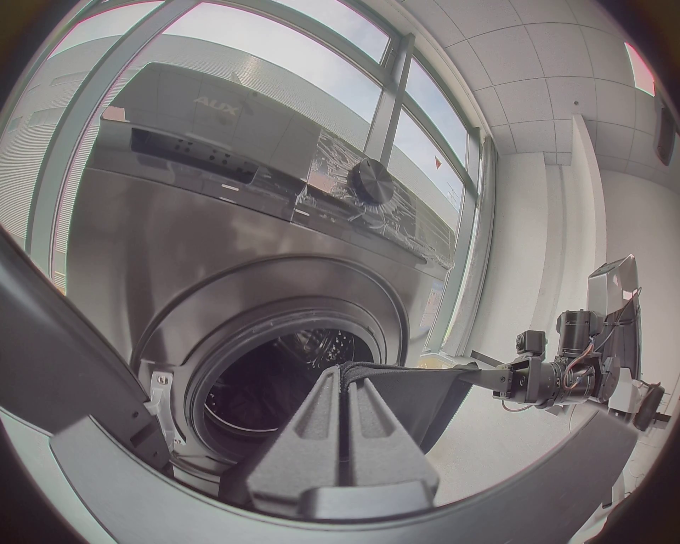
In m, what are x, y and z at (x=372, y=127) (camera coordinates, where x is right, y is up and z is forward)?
(0.209, 0.915, 0.974)

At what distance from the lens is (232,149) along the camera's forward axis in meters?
0.123

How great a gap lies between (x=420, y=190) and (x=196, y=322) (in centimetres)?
158.0

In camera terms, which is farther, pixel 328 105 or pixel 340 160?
pixel 328 105

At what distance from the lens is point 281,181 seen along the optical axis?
156 millimetres

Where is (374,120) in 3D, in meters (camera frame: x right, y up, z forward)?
(0.226, 0.973, 0.969)

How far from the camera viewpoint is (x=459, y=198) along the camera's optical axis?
1.773 metres

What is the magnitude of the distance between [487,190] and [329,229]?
2.580 metres

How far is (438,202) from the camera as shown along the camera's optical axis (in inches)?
59.78

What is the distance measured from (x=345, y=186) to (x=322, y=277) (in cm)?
10.7

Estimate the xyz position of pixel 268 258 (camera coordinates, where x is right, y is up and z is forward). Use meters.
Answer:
(-0.069, 0.013, 0.171)

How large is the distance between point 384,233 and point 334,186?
0.095 metres

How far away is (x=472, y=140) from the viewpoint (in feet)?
5.724

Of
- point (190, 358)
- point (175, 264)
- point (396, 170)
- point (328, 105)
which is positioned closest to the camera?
point (175, 264)

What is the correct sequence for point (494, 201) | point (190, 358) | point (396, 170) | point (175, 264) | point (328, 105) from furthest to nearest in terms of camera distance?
point (494, 201) → point (396, 170) → point (328, 105) → point (190, 358) → point (175, 264)

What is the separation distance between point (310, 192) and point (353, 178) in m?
0.061

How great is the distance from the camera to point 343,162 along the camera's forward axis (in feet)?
0.635

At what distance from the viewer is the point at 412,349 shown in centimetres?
36.9

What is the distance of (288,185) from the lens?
161 mm

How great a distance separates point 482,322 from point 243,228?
2.540 m

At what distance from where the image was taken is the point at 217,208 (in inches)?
5.33

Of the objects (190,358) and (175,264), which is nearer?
(175,264)

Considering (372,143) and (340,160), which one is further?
(372,143)
